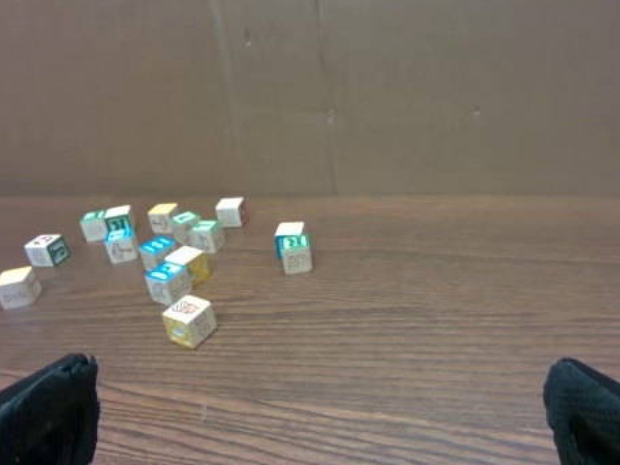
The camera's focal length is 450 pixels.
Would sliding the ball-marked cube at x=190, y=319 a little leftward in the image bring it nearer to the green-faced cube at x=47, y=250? Yes
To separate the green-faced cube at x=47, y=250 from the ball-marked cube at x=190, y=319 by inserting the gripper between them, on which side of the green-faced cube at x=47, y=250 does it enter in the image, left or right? Right
